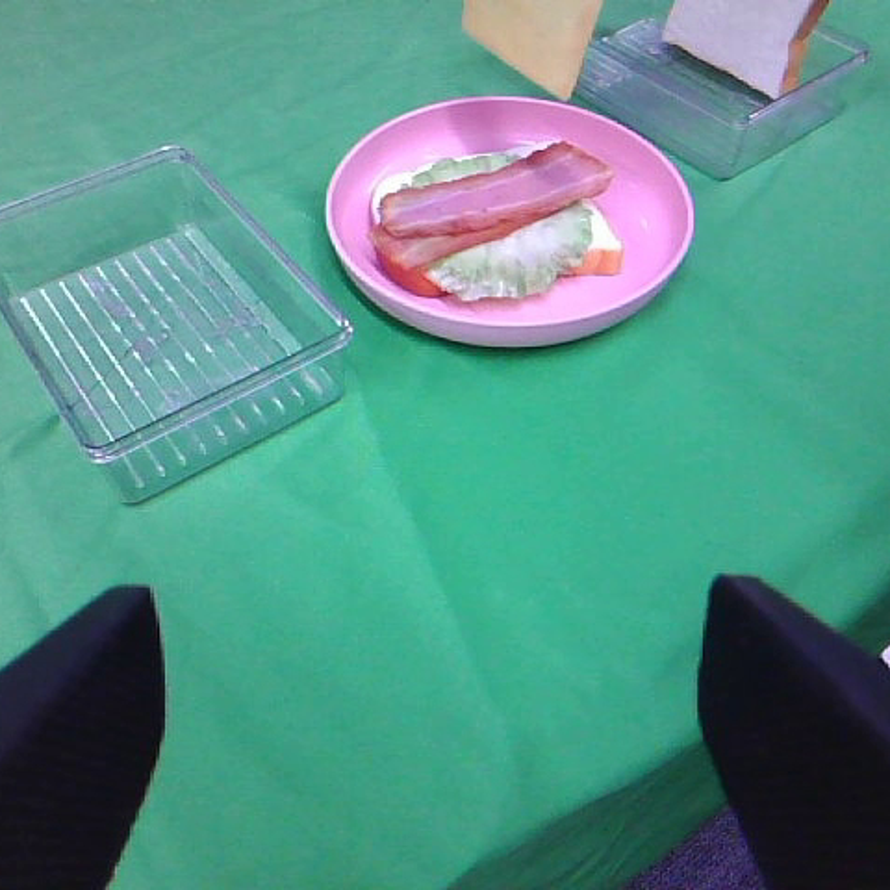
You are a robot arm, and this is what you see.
Could you tell me how far to the left or right the bacon at column 557, row 175 is from the fingers?
1. 0.081 meters to the right
2. 0.081 meters to the left
1. 0.081 meters to the right
How much reach is still needed along the approach axis to get level with the bacon at column 557, row 175?
1. 0.206 meters
2. 0.441 meters
2. 0.441 meters
